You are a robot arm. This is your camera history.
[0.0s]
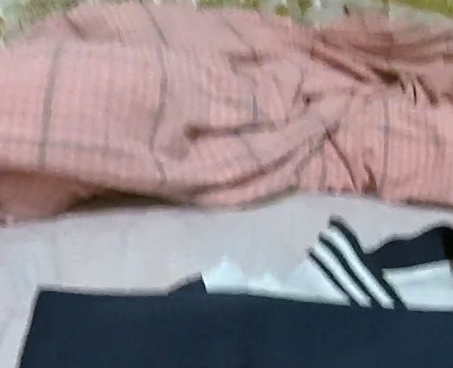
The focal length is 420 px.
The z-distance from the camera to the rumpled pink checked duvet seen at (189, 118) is 17.0 inches.
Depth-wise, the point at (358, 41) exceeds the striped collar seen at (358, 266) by 15.5 inches.
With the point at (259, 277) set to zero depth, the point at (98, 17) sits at 10.3 inches.
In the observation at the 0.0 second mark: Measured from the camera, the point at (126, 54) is 17.0 inches away.
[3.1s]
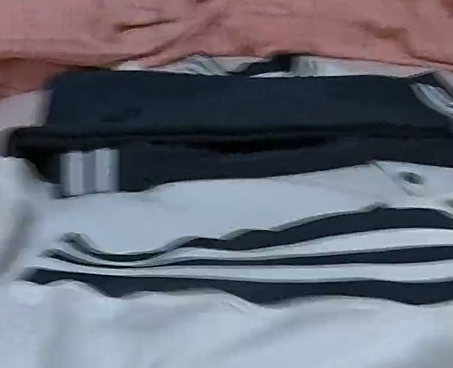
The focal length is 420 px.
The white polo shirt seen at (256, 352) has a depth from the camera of 5.5 inches.
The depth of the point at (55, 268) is 7.6 inches.
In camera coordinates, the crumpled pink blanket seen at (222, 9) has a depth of 29.7 inches.
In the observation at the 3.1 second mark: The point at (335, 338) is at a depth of 5.6 inches.
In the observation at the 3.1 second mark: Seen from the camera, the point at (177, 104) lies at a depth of 15.6 inches.
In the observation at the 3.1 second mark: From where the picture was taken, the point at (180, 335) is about 5.8 inches away.
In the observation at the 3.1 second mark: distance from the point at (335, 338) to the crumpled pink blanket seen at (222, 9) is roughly 28.5 inches
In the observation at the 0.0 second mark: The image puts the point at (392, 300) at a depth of 10.7 inches.
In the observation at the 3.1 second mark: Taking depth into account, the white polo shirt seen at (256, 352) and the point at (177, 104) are 11.7 inches apart.
